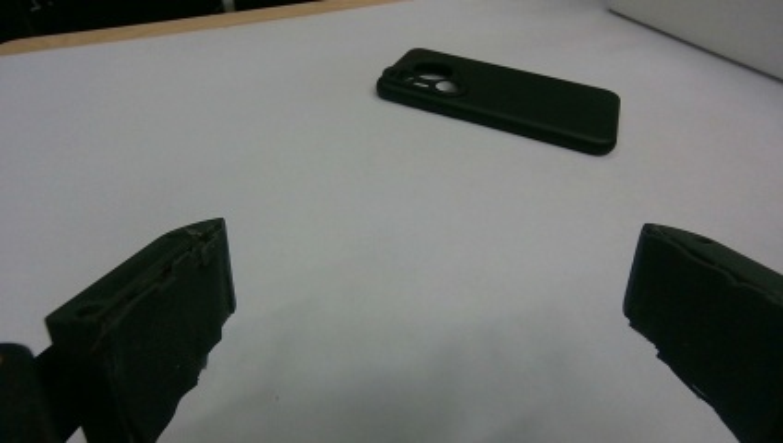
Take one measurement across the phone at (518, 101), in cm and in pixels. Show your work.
Physical size ≈ 16.3 cm
Opposite edges: (386, 69), (617, 126)
Apparent size = √((617 − 386)² + (126 − 69)²) = 238 px
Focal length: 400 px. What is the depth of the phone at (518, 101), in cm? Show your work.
Distance from the camera = focal length × physical size / apparent size = 400 × 16.3 / 238 = 27.4 cm
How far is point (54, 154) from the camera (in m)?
0.231
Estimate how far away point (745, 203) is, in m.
0.225
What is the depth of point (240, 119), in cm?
26.4
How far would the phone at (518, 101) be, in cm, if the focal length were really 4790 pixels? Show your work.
Distance from the camera = focal length × physical size / apparent size = 4790 × 16.3 / 238 = 328.1 cm
